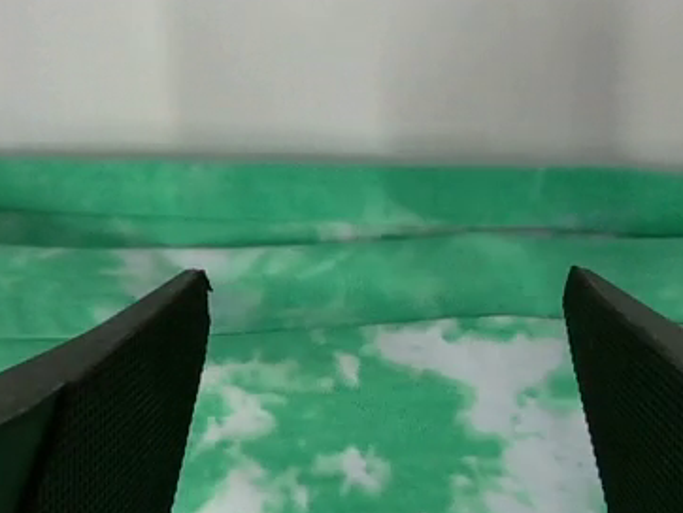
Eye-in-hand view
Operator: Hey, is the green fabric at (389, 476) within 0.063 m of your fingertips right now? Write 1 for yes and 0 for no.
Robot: 0
